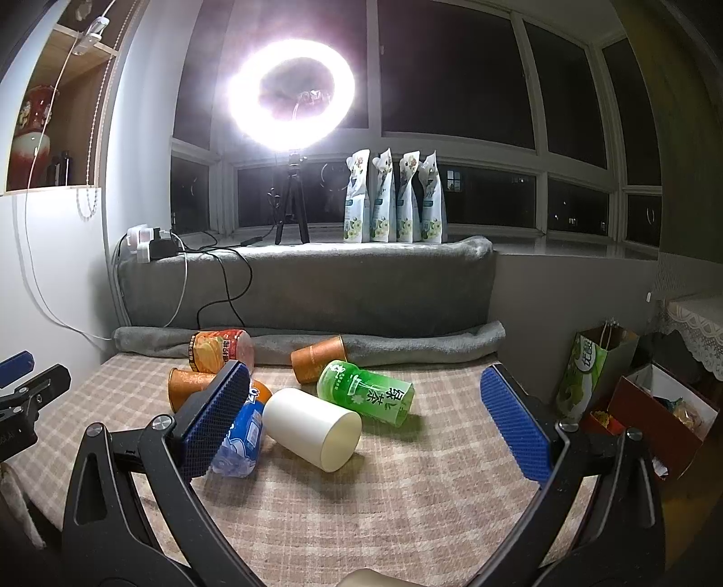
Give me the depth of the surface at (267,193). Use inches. 46.8 in
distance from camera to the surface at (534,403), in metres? 0.074 m
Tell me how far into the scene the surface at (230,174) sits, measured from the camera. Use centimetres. 110.0 cm
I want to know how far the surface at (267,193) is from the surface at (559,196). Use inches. 58.9 in
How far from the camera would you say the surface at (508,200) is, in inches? 47.3 in
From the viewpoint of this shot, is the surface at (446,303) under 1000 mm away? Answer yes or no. yes
